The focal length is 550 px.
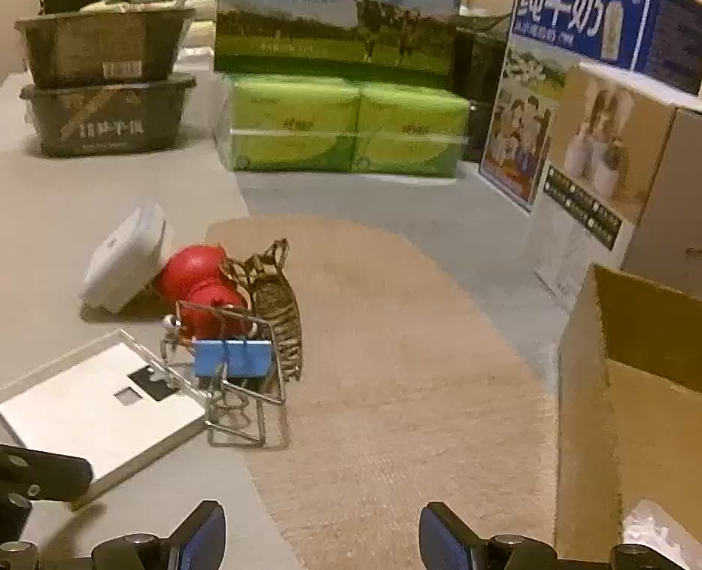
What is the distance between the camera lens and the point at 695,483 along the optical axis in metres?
0.262

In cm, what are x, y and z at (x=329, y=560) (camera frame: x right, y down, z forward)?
(-0.8, 10.7, 20.1)

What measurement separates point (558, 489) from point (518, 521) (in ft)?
0.099

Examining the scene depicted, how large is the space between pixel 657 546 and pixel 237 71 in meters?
0.566

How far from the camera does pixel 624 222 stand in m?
0.348

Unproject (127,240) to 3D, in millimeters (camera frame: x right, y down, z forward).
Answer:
(-126, -28, 303)

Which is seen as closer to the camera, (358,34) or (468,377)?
(468,377)

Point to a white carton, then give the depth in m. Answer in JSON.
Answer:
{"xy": [655, 183], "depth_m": 0.322}

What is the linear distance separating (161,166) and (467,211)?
1.036 feet

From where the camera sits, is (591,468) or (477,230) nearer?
(591,468)

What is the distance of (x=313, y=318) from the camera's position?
34.9 cm

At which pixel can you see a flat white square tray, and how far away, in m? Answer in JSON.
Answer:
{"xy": [98, 408], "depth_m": 0.254}

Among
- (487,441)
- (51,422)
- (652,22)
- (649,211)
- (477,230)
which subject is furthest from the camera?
(477,230)

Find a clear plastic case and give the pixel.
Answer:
[678,551]

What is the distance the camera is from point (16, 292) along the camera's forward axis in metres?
0.331

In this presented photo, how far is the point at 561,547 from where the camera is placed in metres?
0.205

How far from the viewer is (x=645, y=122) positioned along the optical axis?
0.322m

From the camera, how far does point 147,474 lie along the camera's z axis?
0.224 meters

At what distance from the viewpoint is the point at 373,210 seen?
516mm

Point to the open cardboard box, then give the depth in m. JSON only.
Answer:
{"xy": [700, 423], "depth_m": 0.309}

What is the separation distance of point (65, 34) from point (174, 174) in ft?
0.675

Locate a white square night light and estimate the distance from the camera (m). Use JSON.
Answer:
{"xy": [125, 258], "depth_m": 0.301}

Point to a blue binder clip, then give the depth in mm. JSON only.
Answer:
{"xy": [234, 359], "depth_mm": 278}
